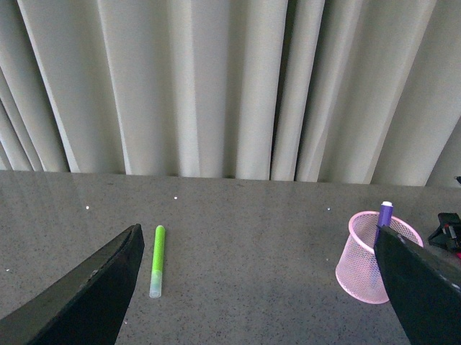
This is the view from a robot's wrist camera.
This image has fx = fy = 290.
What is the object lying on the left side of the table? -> It looks like a green marker or pen.
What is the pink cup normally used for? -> It is normally used for holding drinks or small items.
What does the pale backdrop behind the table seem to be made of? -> It seems to be made of fabric.
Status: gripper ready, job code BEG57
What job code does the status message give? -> BEG57
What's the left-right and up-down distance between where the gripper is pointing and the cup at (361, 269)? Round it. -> 0.17 meters right; 0.23 meters down
